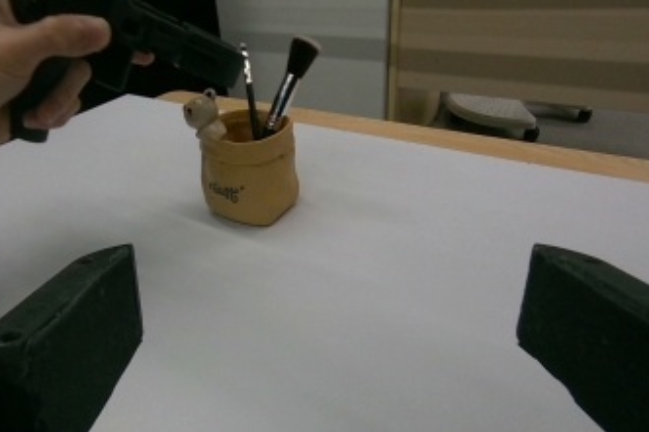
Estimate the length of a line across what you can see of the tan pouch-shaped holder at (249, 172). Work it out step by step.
Actual span ≈ 9.7 cm
Opposite edges: (246, 112), (252, 223)
Span in the image = √((252 − 246)² + (223 − 112)²) = 111 px
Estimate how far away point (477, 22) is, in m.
1.291
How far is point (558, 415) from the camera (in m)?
0.204
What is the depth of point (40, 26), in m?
0.224
